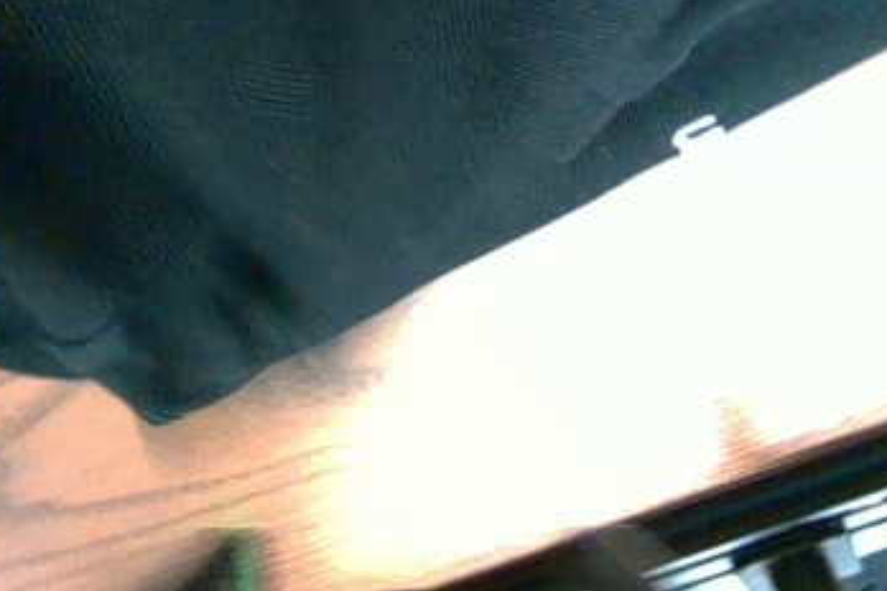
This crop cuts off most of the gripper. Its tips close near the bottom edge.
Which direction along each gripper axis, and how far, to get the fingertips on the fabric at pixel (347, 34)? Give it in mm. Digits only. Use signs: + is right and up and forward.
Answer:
(-12, 46, 79)
